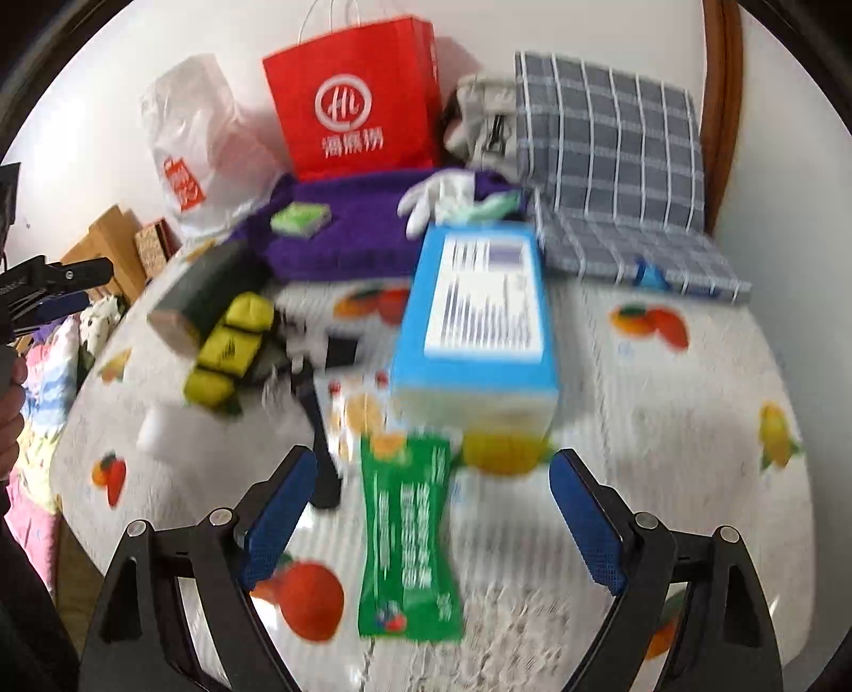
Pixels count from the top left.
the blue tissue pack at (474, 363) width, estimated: 8.6 cm.
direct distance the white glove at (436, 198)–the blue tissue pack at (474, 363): 24.7 cm.
